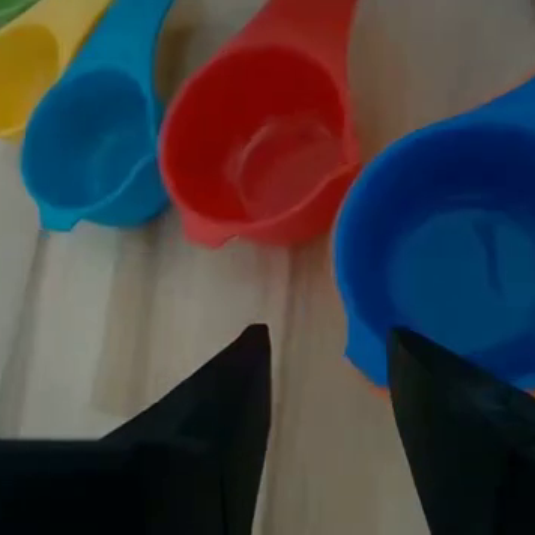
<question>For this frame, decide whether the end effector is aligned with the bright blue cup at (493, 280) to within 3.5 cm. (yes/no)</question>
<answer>no</answer>
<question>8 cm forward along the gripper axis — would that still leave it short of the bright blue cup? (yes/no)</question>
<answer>no</answer>
